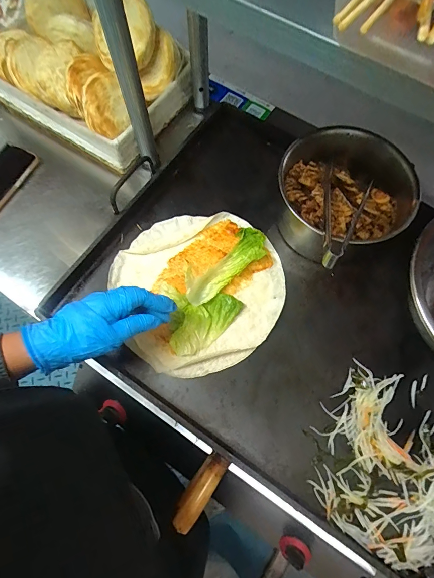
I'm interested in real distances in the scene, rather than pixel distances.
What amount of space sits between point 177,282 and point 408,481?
416mm

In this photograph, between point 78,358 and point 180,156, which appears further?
point 180,156

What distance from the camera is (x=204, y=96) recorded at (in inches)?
27.02

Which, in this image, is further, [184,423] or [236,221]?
[236,221]

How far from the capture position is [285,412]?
0.46 meters

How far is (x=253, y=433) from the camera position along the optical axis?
0.45 meters

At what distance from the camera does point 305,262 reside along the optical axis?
54.4 centimetres

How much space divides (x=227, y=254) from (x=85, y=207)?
1.014 ft

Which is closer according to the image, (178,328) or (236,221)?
(178,328)

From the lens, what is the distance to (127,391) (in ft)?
2.25

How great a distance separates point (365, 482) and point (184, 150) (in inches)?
23.65

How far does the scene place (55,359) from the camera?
353 mm

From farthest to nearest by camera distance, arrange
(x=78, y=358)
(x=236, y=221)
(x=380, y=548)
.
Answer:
(x=236, y=221)
(x=380, y=548)
(x=78, y=358)

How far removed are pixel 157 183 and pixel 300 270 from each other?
0.968ft

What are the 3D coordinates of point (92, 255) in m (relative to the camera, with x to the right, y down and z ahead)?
(-0.200, -0.054, 0.531)

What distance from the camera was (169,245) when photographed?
0.54 m

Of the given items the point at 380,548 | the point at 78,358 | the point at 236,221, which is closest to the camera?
the point at 78,358

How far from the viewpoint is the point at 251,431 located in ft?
1.47

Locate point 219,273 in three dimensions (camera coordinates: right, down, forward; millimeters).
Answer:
(4, -25, 519)

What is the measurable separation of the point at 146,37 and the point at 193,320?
0.54 meters

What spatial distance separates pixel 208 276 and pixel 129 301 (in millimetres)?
165

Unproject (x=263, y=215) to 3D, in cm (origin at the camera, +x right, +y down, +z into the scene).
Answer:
(8.5, -13.4, 60.0)

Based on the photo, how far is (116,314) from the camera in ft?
1.22
